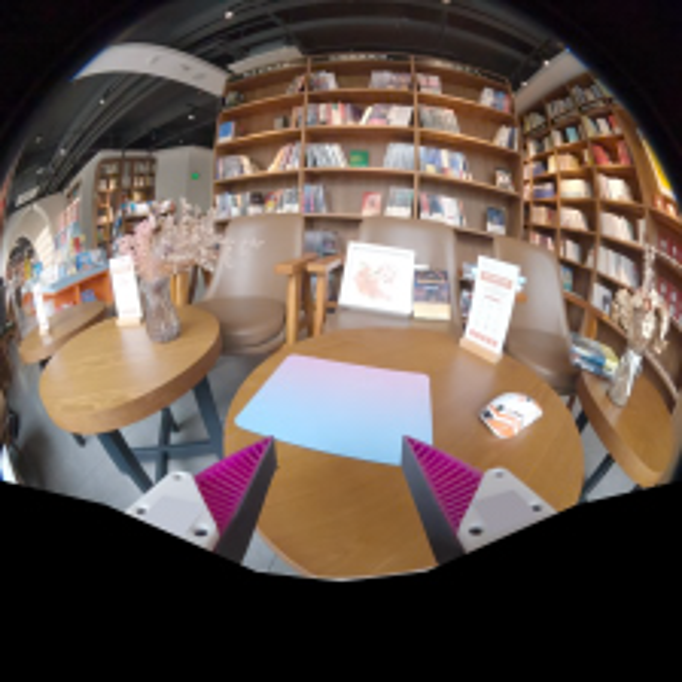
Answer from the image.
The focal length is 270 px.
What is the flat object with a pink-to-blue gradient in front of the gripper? It is a rectangular mat, resembling a mouse pad.
What's the camera's distance to the pale blue mat at (336,406), in cm? Estimated at 38.0cm.
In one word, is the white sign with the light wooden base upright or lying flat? Upright
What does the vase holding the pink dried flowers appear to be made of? Clear glass
Work out how far the mouse at (513,412) is from the camera's viewpoint. Use cm. Approximately 31.7cm.
